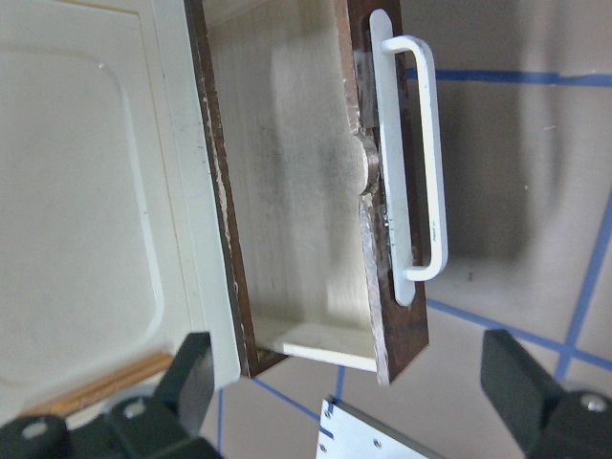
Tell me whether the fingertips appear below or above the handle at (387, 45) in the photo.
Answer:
Below.
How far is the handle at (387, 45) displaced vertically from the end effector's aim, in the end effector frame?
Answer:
Up by 12.7 cm.
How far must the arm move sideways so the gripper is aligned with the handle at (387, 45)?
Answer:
Right by 3.3 cm.
